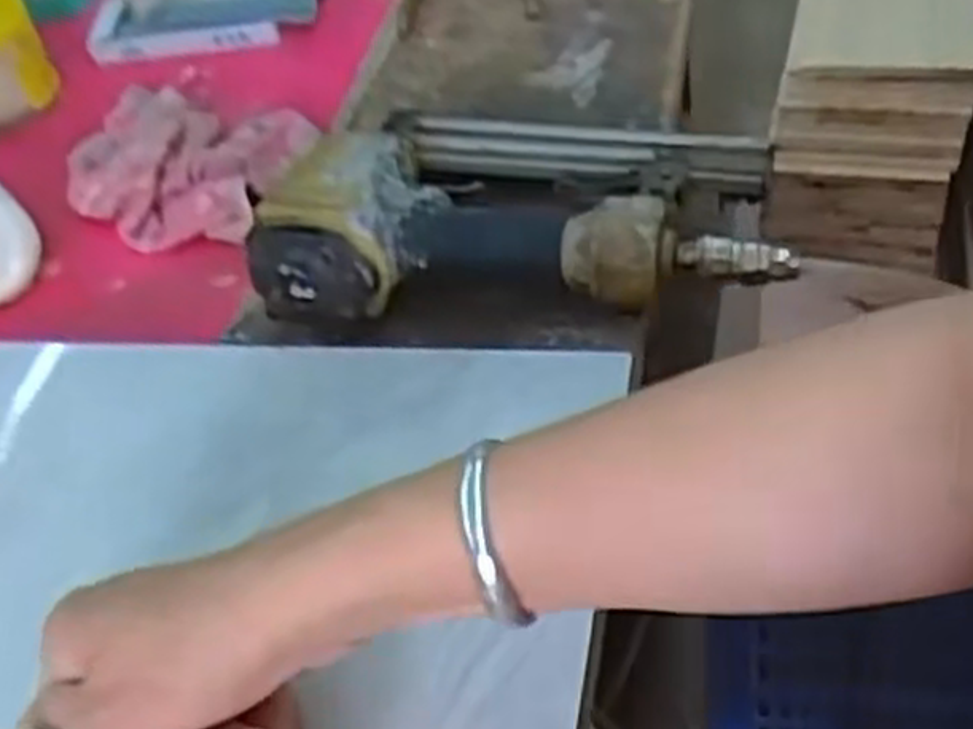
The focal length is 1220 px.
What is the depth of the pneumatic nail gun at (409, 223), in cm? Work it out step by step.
Endpoints: (248, 230), (764, 192)
Actual size ≈ 26.2 cm
Apparent size = sqrt((764 - 248)^2 + (230 - 192)^2) = 517 px
Depth = focal length * actual size / apparent size = 1220 * 26.2 / 517 = 61.8 cm
